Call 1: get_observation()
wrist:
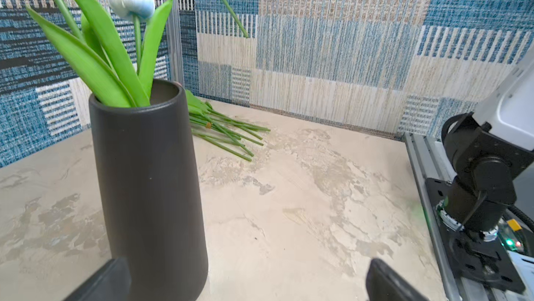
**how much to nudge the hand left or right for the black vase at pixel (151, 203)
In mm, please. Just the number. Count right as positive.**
-71

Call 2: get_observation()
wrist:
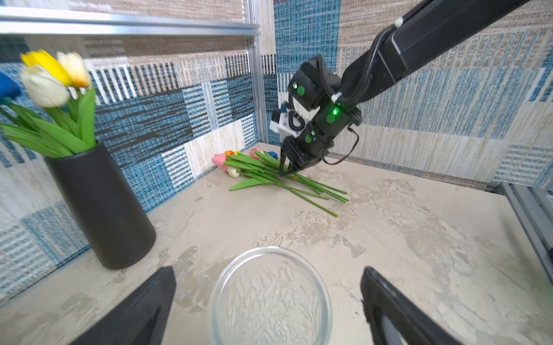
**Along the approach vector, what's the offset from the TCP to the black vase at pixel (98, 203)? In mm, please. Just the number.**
189

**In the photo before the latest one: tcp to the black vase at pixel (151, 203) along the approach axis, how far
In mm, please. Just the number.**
87

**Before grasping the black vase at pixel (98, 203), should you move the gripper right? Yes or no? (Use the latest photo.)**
no

